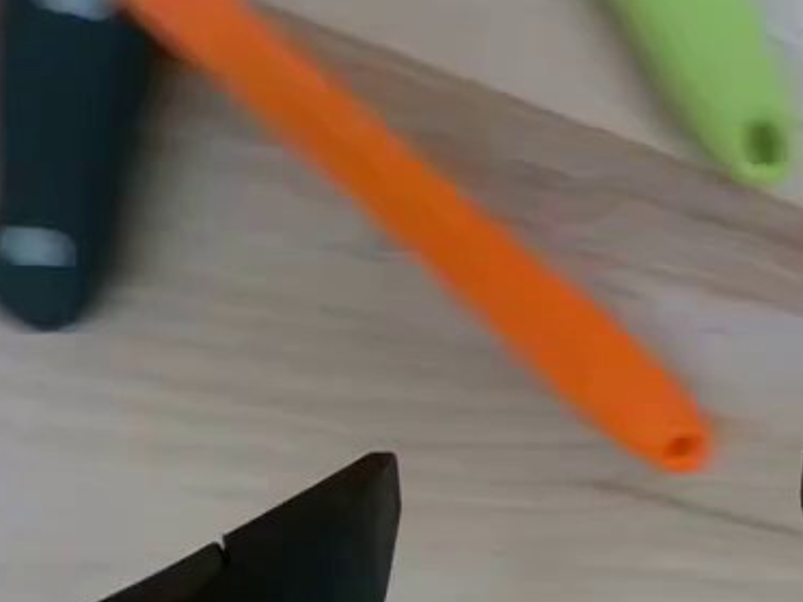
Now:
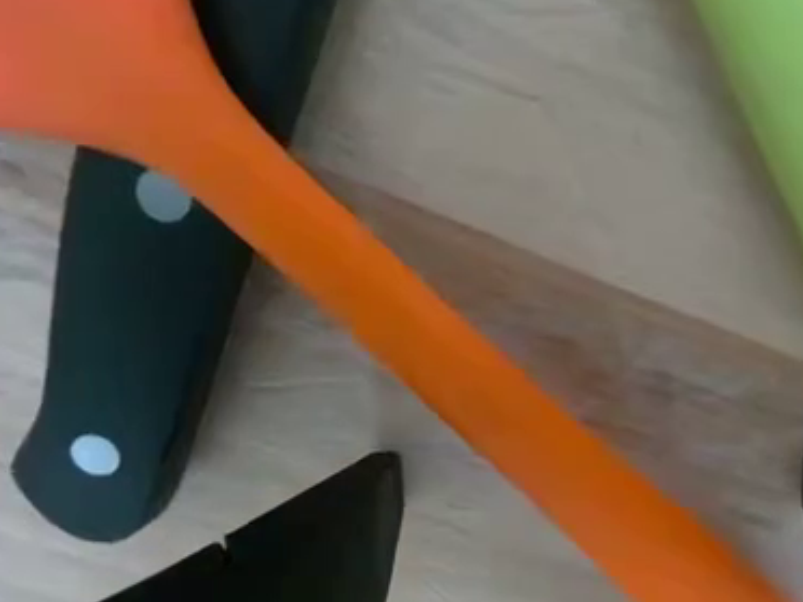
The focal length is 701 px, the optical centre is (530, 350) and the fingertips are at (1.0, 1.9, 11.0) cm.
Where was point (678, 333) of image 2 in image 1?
[538, 125]
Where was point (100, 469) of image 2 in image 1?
[56, 260]
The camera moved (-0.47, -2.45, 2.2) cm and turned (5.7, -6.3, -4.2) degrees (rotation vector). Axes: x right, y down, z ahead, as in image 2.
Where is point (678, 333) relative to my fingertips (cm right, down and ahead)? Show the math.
In image 1: (538, 125)
Lens distortion: small
Without the rotation = (538, 125) rotated by (-5.7, 6.3, 4.2) degrees = (628, 202)
Shift in y = 202 - 333 = -131 px
Pixels from centre = 202 - 350 = -148 px
Depth = (focal length * move down - pixels from centre * move ahead) / shift = (701 * (-2.45) - (-148) * 2.2) / (-131) = (-1717.45 - (-325.6)) / (-131) = -1391.85 / (-131) = 10.6 cm
Right of the camera = (x - centre x) * depth / focal length = (678 - 530) * 10.6 / 701 = 2.2 cm
Down from the camera = (y - centre y) * depth / focal length = (333 - 350) * 10.6 / 701 = -0.3 cm
Offset = (right, down, depth) - fingertips = (2.2, -0.3, 10.6) - (1.0, 1.9, 11.0) = (1.2, -2.2, -0.4) cm
Between the fingers? no
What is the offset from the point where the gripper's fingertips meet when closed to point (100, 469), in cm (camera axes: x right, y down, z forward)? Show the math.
In image 1: (56, 260)
Lens distortion: small
Without the rotation = (56, 260) rotated by (-5.7, 6.3, 4.2) degrees = (169, 304)
Shift in y = 304 - 469 = -165 px
Pixels from centre = 304 - 350 = -46 px
Depth = (focal length * move down - pixels from centre * move ahead) / shift = (701 * (-2.45) - (-46) * 2.2) / (-165) = (-1717.45 - (-101.2)) / (-165) = -1616.25 / (-165) = 9.8 cm
Right of the camera = (x - centre x) * depth / focal length = (100 - 530) * 9.8 / 701 = -6.0 cm
Down from the camera = (y - centre y) * depth / focal length = (469 - 350) * 9.8 / 701 = 1.7 cm
Offset = (right, down, depth) - fingertips = (-6.0, 1.7, 9.8) - (1.0, 1.9, 11.0) = (-7.0, -0.2, -1.2) cm
Between the fingers? no
